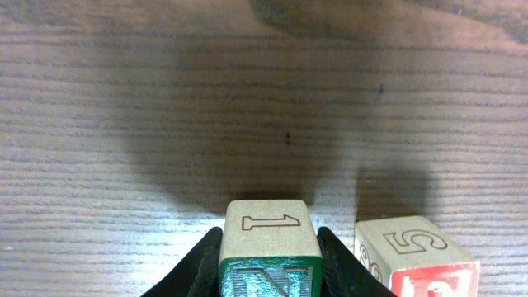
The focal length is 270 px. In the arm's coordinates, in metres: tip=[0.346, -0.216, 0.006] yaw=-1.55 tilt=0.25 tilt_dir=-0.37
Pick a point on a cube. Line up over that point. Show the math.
Cube: at (270, 261)
Going straight down, the gripper lands at: (263, 243)
Offset right in the picture: about 0.000 m
Offset up in the picture: about 0.006 m, after correcting for the viewing angle (in raw pixels, the point is below the landing spot)
Picture right, in the arm's axes = (cos(yaw), sin(yaw)) = (cos(-1.55), sin(-1.55)) = (0.021, -1.000)
Picture up, in the arm's axes = (-sin(yaw), cos(yaw)) = (1.000, 0.021)
Move = offset right * picture right + offset up * picture up = 0.000 * (0.021, -1.000) + 0.006 * (1.000, 0.021) = (0.006, 0.000) m
Target = tip + move = (0.346, -0.216) + (0.006, 0.000) = (0.352, -0.216) m
Length of the move = sqrt(0.006^2 + 0.000^2) = 0.006 m
Lined up before the move (within 0.02 m)? 0.006 < 0.02, so yes
